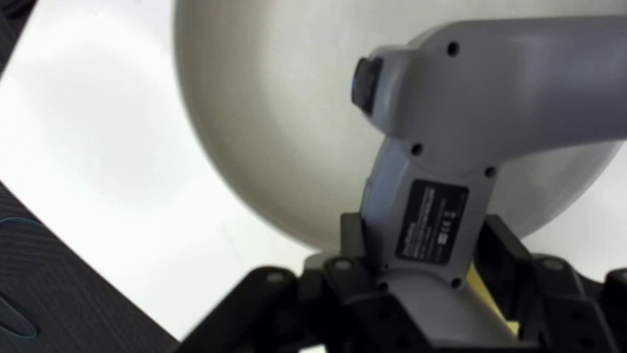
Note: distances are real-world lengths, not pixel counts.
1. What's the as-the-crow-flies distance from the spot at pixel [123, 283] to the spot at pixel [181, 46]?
Straight line: 199 millimeters.
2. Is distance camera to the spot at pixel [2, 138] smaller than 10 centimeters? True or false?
False
